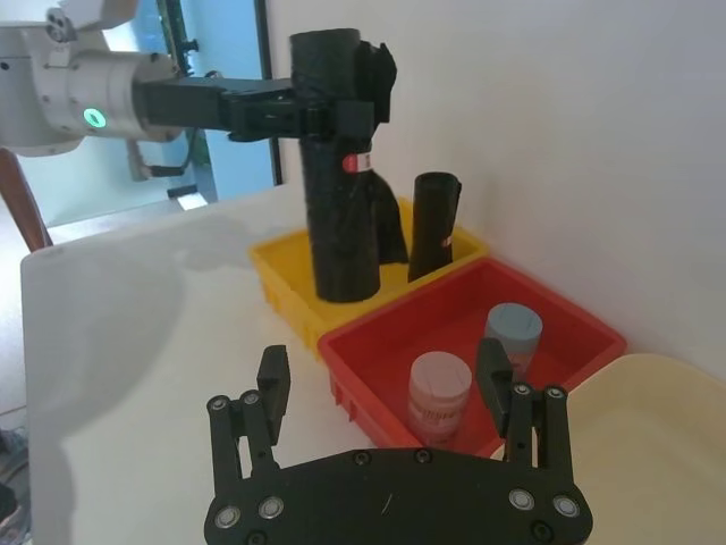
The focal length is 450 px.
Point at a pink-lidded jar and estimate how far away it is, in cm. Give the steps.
Location: (439, 385)
Edge pixels: (410, 397), (466, 401)
Size in the image = √((466 - 410)² + (401 - 397)²) = 56 px
Physical size ≈ 4.5 cm
Depth = focal length × physical size / size in the image = 450 × 4.5 / 56 = 36.2 cm
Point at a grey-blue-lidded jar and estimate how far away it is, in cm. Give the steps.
Location: (513, 323)
Edge pixels: (484, 330), (537, 348)
Size in the image = √((537 - 484)² + (348 - 330)²) = 56 px
Physical size ≈ 4.9 cm
Depth = focal length × physical size / size in the image = 450 × 4.9 / 56 = 39.4 cm
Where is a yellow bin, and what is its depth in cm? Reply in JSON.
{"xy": [284, 260], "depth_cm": 56.0}
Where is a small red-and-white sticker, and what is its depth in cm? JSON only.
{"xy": [356, 164], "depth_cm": 26.5}
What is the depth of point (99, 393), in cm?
45.1
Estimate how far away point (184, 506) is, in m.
0.36
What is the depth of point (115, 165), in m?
2.15
